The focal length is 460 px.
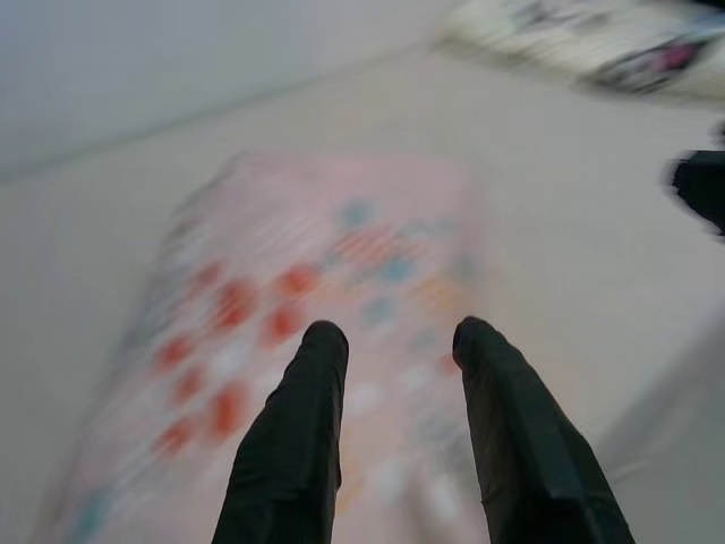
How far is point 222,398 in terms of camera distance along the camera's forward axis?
1.033 feet

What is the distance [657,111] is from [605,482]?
1.014 meters

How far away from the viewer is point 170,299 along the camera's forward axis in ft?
1.289

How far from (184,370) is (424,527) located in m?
0.196

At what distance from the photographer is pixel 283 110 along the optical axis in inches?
34.64

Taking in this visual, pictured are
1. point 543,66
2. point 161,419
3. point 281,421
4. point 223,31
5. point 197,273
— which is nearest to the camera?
point 281,421

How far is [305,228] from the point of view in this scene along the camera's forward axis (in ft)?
1.364

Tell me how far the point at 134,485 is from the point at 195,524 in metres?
0.052

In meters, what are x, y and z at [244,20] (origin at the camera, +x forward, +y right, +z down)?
(0.827, -0.221, -0.451)

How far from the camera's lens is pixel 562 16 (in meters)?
1.074

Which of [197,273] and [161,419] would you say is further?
[197,273]

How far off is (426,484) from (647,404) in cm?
30.2

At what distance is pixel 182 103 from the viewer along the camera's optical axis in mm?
845

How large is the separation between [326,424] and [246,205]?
406mm

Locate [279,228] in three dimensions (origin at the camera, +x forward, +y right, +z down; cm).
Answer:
(41.8, -7.9, -3.9)

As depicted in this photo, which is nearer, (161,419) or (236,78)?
(161,419)

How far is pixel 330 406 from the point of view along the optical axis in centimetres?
7.5

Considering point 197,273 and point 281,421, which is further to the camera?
point 197,273

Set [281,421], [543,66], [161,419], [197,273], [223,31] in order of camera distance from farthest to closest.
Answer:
[543,66] → [223,31] → [197,273] → [161,419] → [281,421]

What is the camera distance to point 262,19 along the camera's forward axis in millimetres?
841

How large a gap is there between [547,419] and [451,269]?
0.350m

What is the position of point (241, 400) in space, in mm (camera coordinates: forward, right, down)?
(312, -85, 87)

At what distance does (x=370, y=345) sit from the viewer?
34.2 cm
